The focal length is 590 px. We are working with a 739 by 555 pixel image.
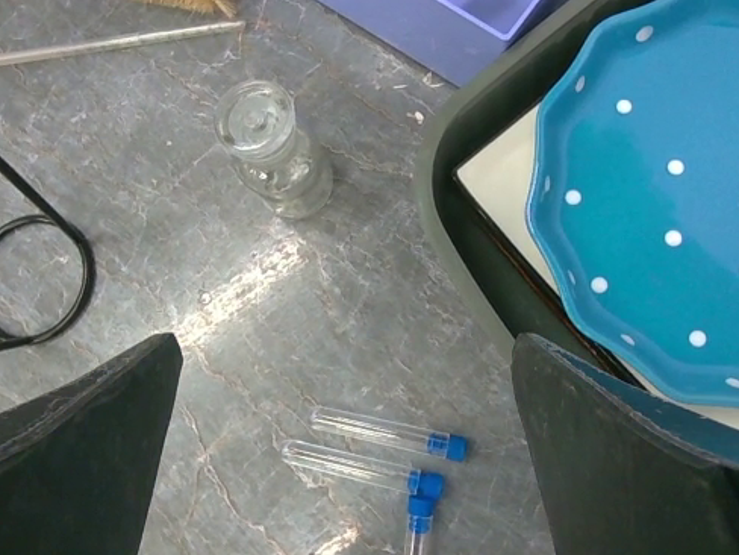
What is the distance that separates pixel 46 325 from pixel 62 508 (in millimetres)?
301

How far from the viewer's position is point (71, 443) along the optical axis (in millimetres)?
92

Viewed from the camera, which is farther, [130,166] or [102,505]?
[130,166]

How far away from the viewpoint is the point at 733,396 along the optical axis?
0.826 ft

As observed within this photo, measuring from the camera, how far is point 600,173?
0.282 metres

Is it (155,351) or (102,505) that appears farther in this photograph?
(155,351)

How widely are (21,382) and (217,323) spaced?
12.5cm

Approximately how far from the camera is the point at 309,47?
1.210ft

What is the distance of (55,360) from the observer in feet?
1.138

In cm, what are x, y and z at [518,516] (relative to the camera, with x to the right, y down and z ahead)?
(7.6, 12.2, 30.6)

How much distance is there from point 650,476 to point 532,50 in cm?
24.7

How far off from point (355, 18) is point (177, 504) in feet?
0.989

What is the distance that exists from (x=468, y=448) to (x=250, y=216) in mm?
180

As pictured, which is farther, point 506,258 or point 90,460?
point 506,258

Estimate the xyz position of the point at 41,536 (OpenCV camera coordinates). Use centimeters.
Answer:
(-4.7, 3.7, 8.3)

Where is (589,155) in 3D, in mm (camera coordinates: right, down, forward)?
(104, -58, 283)

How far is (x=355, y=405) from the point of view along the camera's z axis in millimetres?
324

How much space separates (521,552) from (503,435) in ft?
0.189

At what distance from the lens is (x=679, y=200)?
0.909ft

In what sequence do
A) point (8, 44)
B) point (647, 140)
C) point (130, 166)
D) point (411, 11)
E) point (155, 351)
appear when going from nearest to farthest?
point (155, 351)
point (647, 140)
point (411, 11)
point (130, 166)
point (8, 44)

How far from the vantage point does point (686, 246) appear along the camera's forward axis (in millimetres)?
274

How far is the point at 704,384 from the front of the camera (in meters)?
0.259

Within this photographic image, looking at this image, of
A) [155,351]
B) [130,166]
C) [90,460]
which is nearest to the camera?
[90,460]
